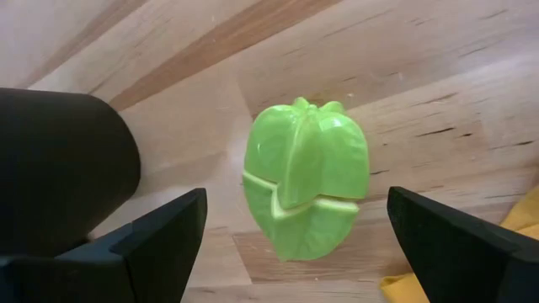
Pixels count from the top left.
Question: Work out how much the end effector should move sideways and vertically to point at the black pot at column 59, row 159. Answer in a sentence.
Answer: To aim the arm at the black pot, jog it 11.3 cm left and 0.7 cm up.

Question: Say the move that gets the fingers lined up with the ribbed lime-green fruit. Answer in a sentence.
Answer: In the wrist camera view, aligning the jaws with the ribbed lime-green fruit takes a move of 0.2 cm right and 0.7 cm up.

Question: Would the hand remain short of the black pot following a 4.5 cm forward move along its axis? Write 1 for yes and 0 for no.
Answer: 0

